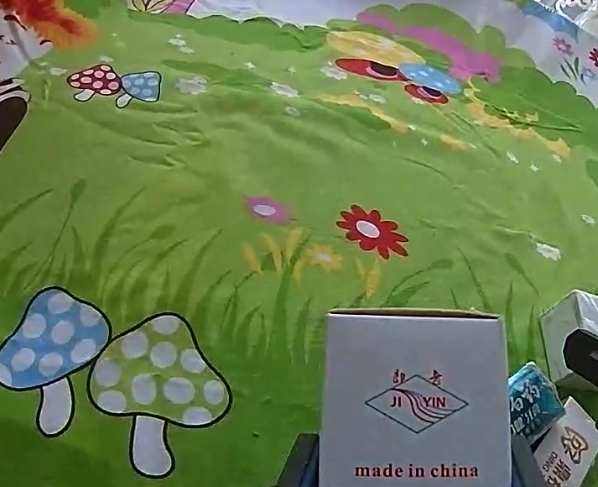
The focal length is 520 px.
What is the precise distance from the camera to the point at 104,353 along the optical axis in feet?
0.656

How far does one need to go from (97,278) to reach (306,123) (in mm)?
167

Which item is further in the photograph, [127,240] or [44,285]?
[127,240]

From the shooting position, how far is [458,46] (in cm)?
46.1

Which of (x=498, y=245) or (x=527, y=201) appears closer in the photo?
(x=498, y=245)

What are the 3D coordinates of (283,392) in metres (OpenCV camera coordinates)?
(-0.008, 0.061, 0.210)

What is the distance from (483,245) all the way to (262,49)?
219 millimetres

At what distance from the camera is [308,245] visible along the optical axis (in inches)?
10.37

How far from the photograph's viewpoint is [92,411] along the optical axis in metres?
0.183

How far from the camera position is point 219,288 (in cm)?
23.4

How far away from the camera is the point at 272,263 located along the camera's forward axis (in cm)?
25.1

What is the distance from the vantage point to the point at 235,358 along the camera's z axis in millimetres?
214

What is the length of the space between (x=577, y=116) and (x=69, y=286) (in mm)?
470

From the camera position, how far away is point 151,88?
31.1 cm

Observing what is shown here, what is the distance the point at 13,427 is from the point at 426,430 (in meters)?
0.159

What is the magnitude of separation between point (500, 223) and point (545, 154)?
4.82 inches

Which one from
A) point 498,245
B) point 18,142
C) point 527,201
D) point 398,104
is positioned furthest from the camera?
point 398,104

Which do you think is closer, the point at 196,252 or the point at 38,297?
the point at 38,297

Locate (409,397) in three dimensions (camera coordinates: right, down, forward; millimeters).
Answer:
(22, 31, 101)

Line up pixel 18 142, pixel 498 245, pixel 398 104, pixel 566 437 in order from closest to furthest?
pixel 566 437 < pixel 18 142 < pixel 498 245 < pixel 398 104

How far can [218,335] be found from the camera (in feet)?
0.718

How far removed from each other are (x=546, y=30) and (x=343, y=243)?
412 millimetres

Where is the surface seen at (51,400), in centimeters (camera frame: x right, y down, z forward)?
(-10.0, 5.7, 18.0)
